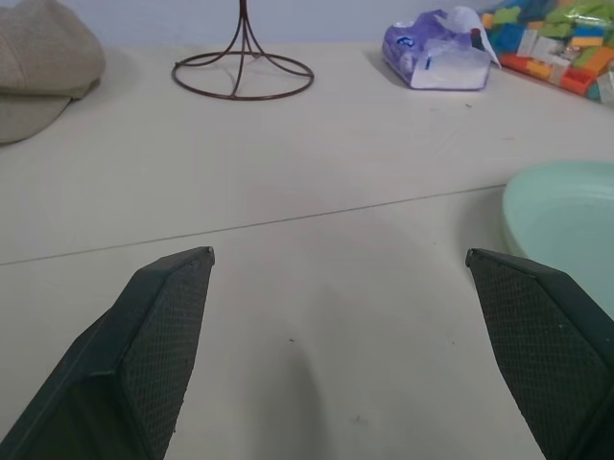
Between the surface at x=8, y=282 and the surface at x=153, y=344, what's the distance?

15.8 centimeters

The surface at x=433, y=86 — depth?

42.0 centimeters

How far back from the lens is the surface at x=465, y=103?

40.5 centimeters

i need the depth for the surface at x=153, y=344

6.5 centimeters

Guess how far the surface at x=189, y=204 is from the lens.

23.1 centimeters

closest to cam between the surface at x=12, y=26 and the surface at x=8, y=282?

The surface at x=8, y=282

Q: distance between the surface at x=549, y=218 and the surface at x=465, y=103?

21.3 centimeters

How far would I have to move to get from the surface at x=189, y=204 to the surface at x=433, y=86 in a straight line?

31.9 centimeters

